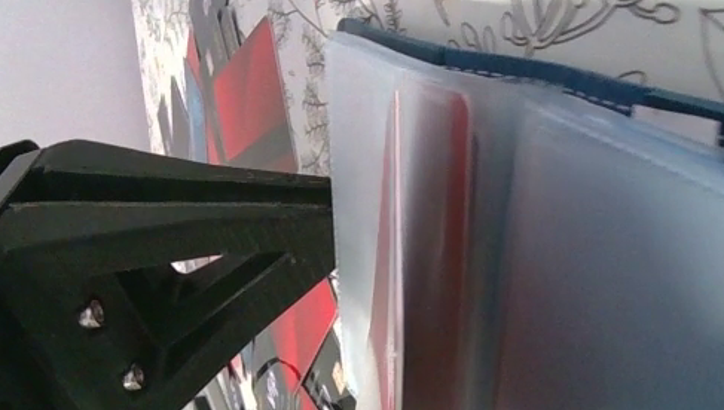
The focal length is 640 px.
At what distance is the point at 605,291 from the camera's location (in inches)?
2.97

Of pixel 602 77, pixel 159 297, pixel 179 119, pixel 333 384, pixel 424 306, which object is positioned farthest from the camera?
pixel 179 119

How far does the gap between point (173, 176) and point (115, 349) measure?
0.046m

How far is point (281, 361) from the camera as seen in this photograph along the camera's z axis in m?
0.273

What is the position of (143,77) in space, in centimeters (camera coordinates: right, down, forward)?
(-19.7, -11.4, 59.1)

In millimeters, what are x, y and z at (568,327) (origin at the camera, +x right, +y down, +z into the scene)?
(28, 16, 83)

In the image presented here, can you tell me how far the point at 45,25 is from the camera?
58.5cm

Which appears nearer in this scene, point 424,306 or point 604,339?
point 604,339

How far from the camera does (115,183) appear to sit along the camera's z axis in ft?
0.560

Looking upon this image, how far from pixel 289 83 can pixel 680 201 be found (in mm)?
163

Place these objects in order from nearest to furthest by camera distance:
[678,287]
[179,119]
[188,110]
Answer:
[678,287] < [188,110] < [179,119]

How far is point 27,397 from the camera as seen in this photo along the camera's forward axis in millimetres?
151

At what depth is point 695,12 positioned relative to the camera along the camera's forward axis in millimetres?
72

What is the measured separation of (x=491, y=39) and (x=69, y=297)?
10.8cm

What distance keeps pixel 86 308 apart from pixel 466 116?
10.5cm

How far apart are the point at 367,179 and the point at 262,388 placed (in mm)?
222

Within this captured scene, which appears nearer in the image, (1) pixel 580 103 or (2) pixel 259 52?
(1) pixel 580 103

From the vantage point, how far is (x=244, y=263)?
176mm

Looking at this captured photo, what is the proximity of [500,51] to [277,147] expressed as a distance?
0.440 feet

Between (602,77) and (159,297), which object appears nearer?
(602,77)

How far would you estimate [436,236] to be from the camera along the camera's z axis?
10.8 cm

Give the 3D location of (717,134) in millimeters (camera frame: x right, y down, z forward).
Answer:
(38, -8, 67)

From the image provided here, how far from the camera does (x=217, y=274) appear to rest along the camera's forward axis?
181 mm
